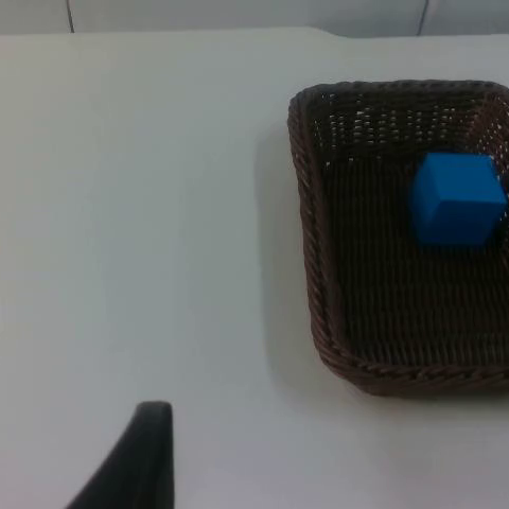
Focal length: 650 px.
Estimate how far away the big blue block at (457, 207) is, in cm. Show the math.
True span ≈ 7.0 cm
Edges: (456, 245), (460, 153)
Apparent span = √((460 − 456)² + (245 − 153)²) = 92 px
Distance = focal length × true span ÷ apparent span = 650 × 7.0 ÷ 92 = 49.5 cm
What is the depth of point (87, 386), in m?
0.450
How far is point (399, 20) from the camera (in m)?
0.756
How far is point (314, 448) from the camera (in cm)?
41.9
